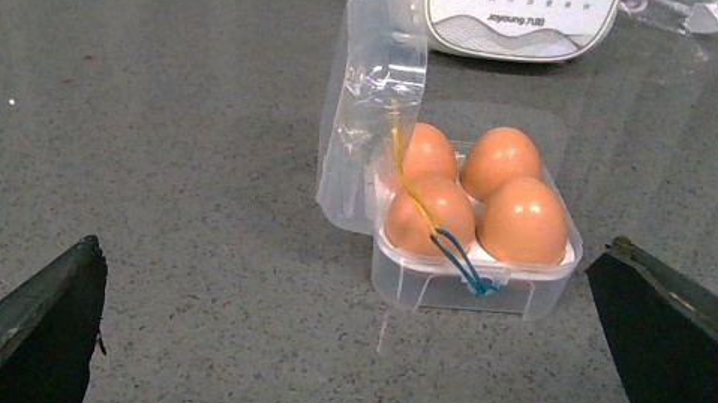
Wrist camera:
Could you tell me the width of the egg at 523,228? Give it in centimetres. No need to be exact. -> Roughly 4 centimetres.
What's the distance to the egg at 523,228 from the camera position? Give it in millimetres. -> Roughly 274 millimetres.
